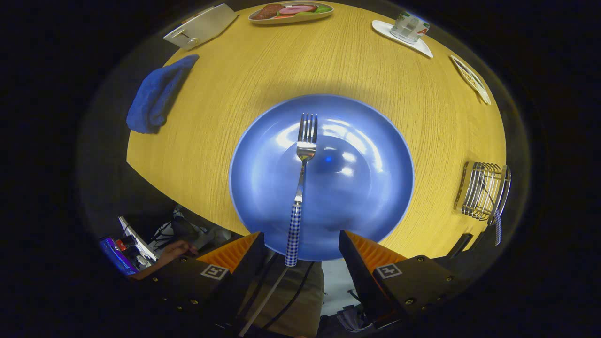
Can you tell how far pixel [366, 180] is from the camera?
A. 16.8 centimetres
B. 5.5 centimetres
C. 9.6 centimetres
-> A
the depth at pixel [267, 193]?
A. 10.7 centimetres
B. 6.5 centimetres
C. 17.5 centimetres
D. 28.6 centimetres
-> C
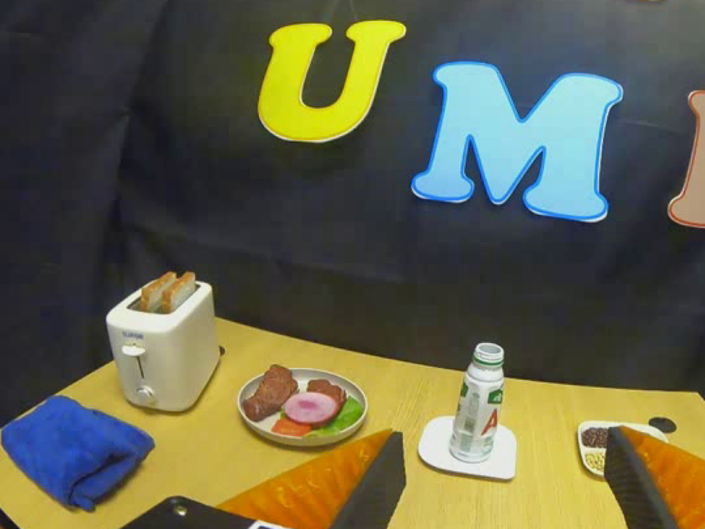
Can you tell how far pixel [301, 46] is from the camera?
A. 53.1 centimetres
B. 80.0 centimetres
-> B
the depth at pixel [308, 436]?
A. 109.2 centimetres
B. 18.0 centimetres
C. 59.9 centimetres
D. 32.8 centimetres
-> C
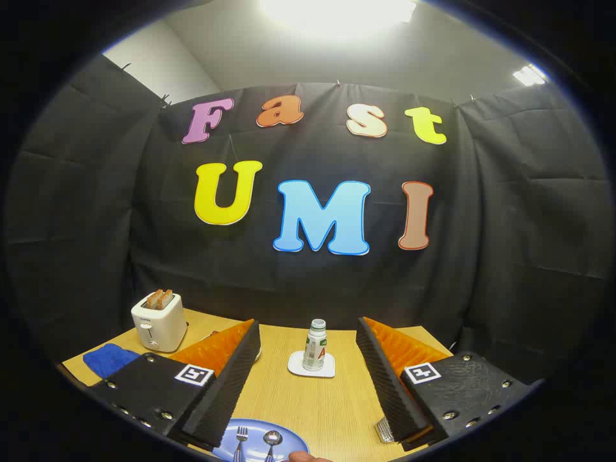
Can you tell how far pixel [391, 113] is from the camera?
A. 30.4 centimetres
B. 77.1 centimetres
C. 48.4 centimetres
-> B
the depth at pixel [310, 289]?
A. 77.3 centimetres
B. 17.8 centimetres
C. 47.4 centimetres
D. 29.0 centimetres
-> A
